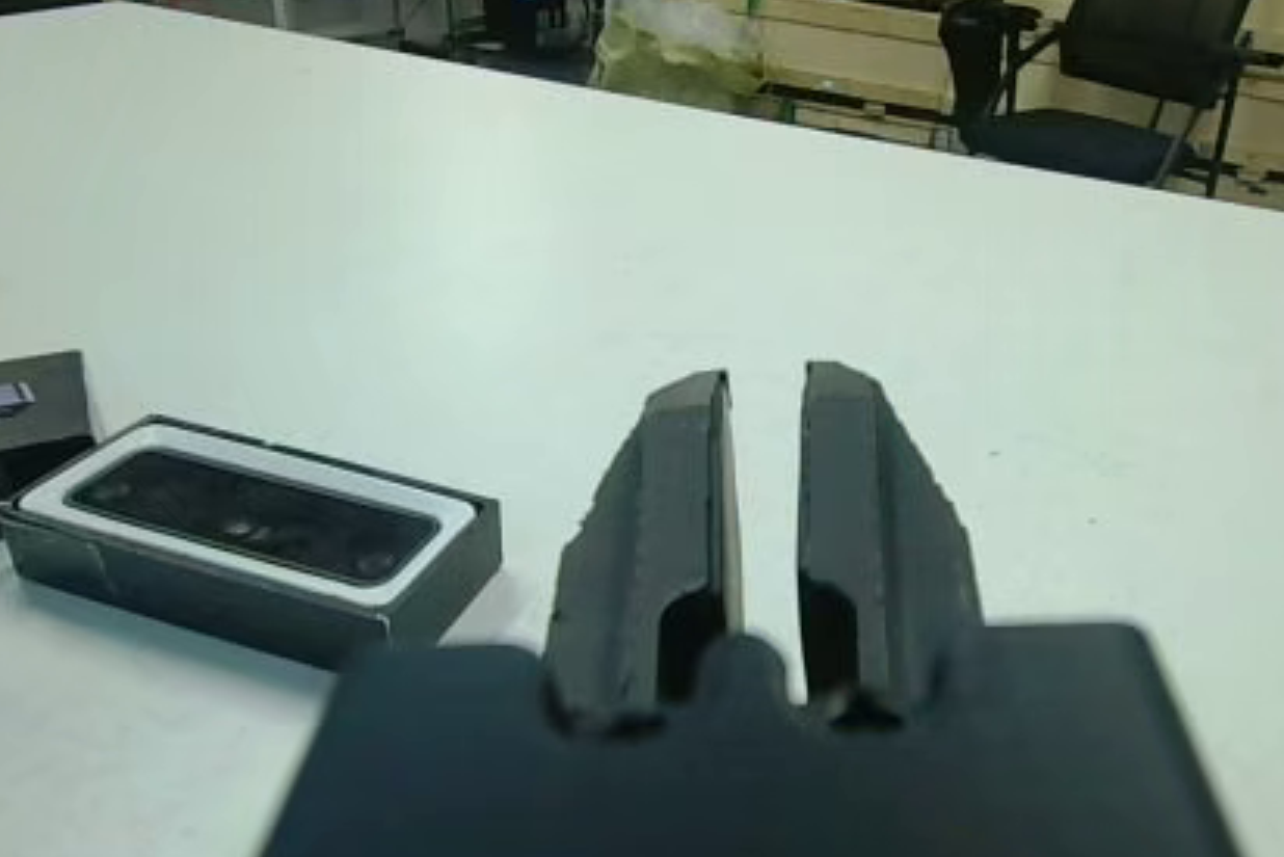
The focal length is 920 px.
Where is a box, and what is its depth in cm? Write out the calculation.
Position in the image: (54, 540)
Opposite edges: (29, 489), (470, 599)
Size in the image = √((470 − 29)² + (599 − 489)²) = 455 px
Real size ≈ 10.8 cm
Distance from the camera = focal length × real size / size in the image = 920 × 10.8 / 455 = 21.8 cm
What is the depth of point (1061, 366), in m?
0.384
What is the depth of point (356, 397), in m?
0.311
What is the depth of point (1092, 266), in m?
0.489
